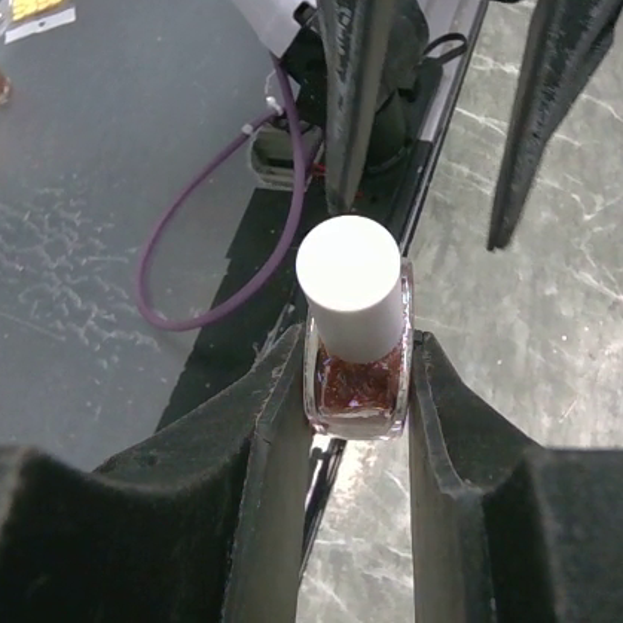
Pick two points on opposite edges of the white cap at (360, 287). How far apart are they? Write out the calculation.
Actual span ≈ 1.4 cm
Endpoints: (303, 291), (398, 286)
Apparent span = √((398 - 303)² + (291 - 286)²) = 95 px
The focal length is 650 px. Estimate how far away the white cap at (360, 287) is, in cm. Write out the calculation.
Distance = focal length · actual span / apparent span = 650 · 1.4 / 95 = 9.6 cm
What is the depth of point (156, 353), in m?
0.457
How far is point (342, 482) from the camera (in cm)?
39.4
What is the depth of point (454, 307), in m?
0.439
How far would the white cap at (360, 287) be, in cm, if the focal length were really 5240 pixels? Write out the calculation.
Distance = focal length · actual span / apparent span = 5240 · 1.4 / 95 = 77.2 cm
